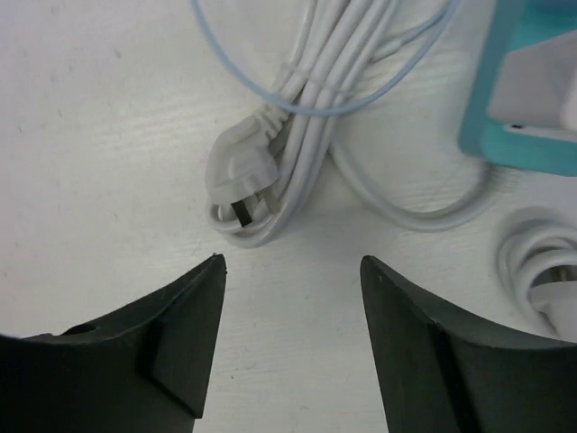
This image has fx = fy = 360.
<question>From the camera's view, to catch the teal socket at (523,158) before it topples sideways into the white plug at (236,173), put the support on its left or right side?</question>
<answer>left</answer>
<question>If a cloth were dragged sideways across the view toward the right, which would be the final one it met, the white plug at (236,173) or the teal socket at (523,158)?</question>
<answer>the teal socket</answer>
